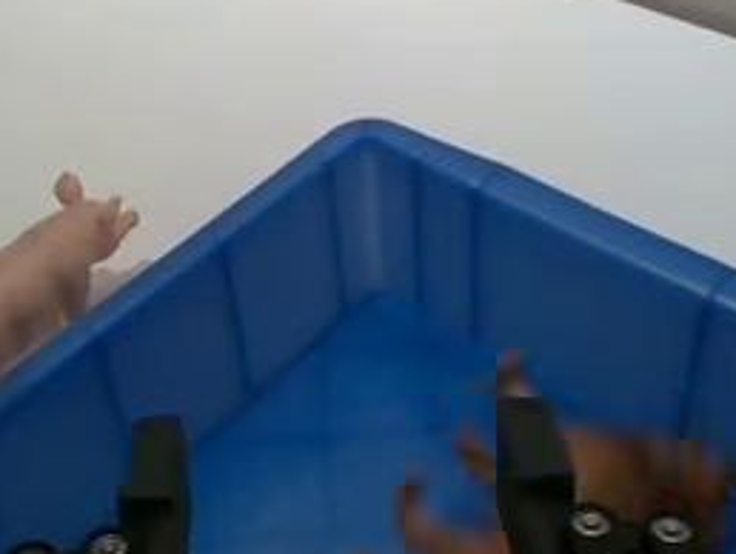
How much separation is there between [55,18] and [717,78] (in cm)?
31.5

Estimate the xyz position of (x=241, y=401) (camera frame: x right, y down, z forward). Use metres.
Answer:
(-0.041, 0.039, 0.364)

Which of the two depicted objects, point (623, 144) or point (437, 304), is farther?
point (623, 144)

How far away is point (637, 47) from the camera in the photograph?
0.505 meters

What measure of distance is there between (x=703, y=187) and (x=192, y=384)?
0.711 ft

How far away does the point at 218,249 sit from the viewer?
32.3 cm

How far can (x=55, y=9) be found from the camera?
1.808 feet

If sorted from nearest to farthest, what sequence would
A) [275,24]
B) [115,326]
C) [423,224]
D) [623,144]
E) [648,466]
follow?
[115,326] < [648,466] < [423,224] < [623,144] < [275,24]

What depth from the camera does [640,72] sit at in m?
0.491

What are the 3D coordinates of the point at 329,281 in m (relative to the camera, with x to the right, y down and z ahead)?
(-0.013, 0.001, 0.377)

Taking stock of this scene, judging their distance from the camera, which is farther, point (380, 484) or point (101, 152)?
point (101, 152)

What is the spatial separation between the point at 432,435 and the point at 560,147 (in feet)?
0.514

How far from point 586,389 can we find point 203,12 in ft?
0.951

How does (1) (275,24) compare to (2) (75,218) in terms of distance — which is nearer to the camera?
(2) (75,218)

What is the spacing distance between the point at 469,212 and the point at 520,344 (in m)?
0.048

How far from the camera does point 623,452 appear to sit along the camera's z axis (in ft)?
1.077

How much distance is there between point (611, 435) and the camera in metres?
0.337

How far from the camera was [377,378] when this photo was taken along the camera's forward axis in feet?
1.224

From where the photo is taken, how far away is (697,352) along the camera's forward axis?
31.5 cm

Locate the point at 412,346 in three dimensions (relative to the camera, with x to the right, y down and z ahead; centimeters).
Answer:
(1.4, 2.3, 38.1)

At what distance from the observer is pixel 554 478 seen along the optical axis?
16.2cm

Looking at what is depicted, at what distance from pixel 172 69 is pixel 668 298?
0.284 meters

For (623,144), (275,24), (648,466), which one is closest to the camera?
(648,466)
